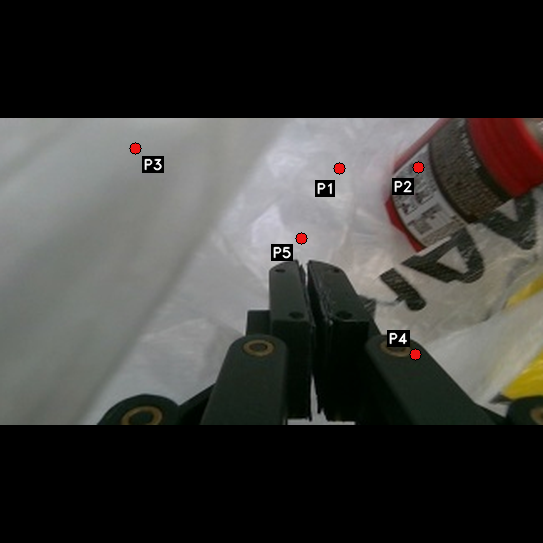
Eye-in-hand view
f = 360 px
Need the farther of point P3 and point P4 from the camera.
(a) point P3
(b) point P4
a
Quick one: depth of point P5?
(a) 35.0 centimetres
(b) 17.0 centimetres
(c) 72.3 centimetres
b
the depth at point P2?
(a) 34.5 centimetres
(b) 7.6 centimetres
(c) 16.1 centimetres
c
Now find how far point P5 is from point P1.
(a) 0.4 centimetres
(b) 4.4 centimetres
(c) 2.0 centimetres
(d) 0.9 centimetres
b
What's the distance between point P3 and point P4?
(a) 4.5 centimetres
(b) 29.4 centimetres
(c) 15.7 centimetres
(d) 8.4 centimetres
c
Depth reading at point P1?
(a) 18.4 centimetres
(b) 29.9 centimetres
a
